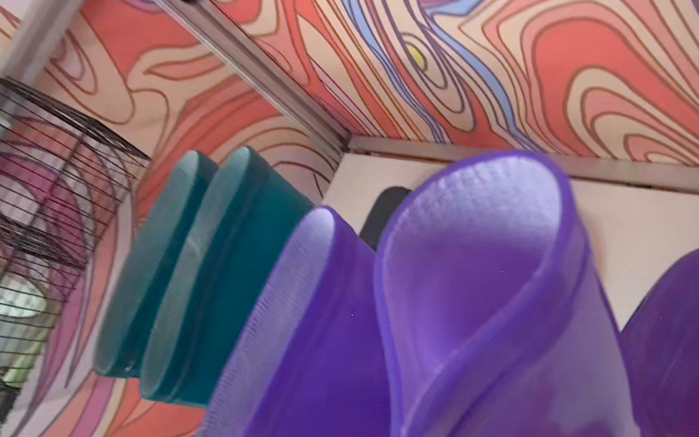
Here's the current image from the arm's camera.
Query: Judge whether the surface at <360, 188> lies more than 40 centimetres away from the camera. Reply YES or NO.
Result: YES
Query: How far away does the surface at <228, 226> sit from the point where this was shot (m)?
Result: 0.359 metres
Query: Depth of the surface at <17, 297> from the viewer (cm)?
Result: 48.4 centimetres
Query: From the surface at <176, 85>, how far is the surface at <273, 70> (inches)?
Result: 5.2 inches
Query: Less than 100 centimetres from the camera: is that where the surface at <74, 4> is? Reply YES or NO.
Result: YES
